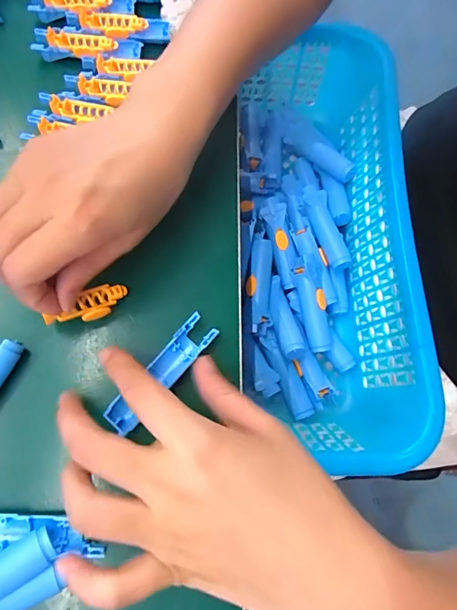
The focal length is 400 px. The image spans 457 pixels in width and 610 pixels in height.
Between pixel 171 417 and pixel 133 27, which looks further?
pixel 133 27

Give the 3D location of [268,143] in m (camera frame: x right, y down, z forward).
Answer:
(0.038, -0.156, 0.385)

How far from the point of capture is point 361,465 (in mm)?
257

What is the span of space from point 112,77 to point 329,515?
0.965ft

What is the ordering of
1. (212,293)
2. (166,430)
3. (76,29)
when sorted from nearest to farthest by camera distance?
(166,430), (212,293), (76,29)

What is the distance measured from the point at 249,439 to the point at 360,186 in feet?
0.856

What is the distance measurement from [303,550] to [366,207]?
26.4 centimetres

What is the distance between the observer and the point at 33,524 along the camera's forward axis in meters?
0.201

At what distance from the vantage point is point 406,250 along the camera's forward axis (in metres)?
0.298

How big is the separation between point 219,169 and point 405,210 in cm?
14.0

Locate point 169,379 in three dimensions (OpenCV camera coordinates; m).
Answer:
(-0.034, 0.042, 0.227)

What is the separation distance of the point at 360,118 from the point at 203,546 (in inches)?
14.32

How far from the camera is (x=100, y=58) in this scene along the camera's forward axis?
10.66 inches

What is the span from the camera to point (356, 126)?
1.242 feet

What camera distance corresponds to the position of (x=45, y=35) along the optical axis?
0.278 m

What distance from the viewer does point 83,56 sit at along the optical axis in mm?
277

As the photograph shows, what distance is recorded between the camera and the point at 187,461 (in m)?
0.167

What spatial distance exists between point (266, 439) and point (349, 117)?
330 millimetres

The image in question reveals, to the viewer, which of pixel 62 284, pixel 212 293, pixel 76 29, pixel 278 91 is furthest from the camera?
pixel 278 91

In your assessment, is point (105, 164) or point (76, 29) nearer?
point (105, 164)

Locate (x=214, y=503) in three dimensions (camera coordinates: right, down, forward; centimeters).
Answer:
(-0.6, 7.9, 16.3)

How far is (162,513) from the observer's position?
0.167 metres

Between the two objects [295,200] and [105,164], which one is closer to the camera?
[105,164]
